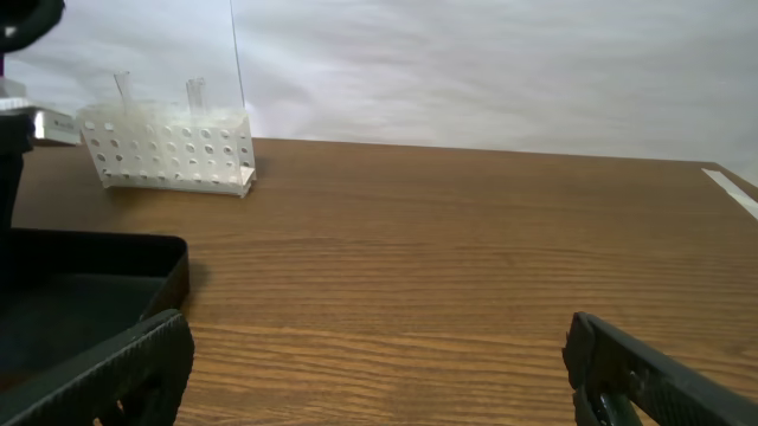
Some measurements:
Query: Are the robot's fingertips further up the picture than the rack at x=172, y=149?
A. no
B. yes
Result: A
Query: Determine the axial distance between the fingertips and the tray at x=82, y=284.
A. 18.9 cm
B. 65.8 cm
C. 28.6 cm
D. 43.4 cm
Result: A
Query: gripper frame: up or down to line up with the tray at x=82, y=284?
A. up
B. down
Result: B
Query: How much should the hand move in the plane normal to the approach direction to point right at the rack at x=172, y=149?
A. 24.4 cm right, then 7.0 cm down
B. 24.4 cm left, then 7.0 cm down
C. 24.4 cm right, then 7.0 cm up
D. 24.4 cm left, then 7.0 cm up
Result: B
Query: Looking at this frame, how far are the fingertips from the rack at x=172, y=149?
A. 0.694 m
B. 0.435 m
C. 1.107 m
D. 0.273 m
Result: B
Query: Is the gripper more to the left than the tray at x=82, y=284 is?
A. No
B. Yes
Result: A
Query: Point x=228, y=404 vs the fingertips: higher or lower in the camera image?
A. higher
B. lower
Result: B
